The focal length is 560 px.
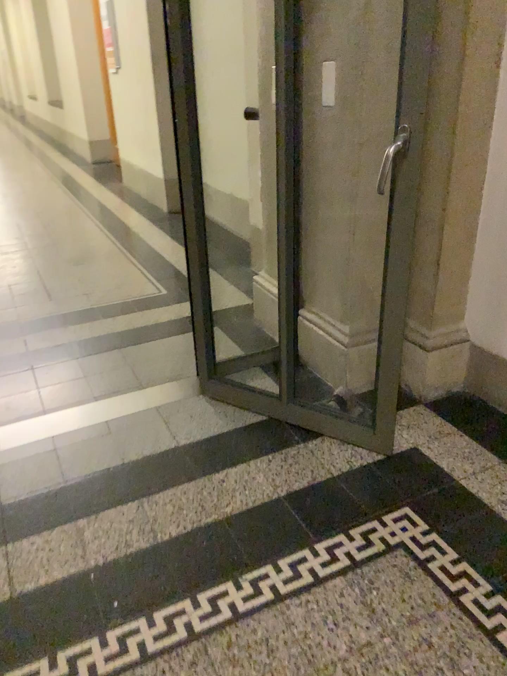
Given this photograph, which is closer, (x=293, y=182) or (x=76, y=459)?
(x=293, y=182)

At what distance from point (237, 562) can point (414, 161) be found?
145cm

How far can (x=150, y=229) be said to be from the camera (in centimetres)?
498

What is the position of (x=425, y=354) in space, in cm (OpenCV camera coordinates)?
(68, 9, 222)

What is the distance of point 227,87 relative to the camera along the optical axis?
4.24 m

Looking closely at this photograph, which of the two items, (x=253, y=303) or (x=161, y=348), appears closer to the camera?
(x=161, y=348)

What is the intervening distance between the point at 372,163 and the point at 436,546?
1.26 m

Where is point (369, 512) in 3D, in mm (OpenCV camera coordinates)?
(357, 552, 1708)

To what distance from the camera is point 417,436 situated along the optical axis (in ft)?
6.74

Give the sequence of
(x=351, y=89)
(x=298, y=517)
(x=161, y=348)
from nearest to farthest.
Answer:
1. (x=298, y=517)
2. (x=351, y=89)
3. (x=161, y=348)

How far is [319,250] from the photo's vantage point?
2197mm

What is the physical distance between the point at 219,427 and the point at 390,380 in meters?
0.69

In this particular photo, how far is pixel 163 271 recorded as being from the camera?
386 centimetres

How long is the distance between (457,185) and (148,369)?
1.50 metres

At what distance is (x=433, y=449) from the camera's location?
77.8 inches

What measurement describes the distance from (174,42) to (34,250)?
295 cm

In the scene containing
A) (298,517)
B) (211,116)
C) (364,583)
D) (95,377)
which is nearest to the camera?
(364,583)

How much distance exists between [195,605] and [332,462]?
2.29ft

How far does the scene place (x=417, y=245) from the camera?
6.88 feet

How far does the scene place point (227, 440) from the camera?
6.77ft

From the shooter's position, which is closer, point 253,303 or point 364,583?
point 364,583

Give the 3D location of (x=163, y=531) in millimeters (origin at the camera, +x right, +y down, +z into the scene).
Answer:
(-264, 595, 1670)

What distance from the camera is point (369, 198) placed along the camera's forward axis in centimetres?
204
